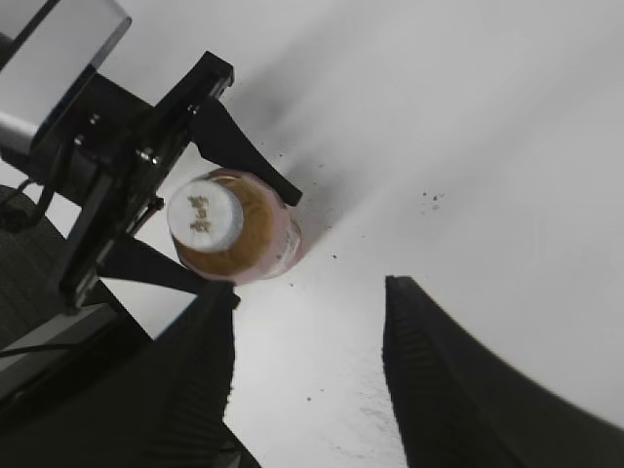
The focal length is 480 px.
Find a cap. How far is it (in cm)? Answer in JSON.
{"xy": [205, 214], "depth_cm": 19.7}
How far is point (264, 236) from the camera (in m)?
0.227
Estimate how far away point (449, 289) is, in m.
0.397
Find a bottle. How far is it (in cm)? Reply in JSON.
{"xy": [268, 245], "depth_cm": 22.9}
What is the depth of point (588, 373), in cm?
38.3
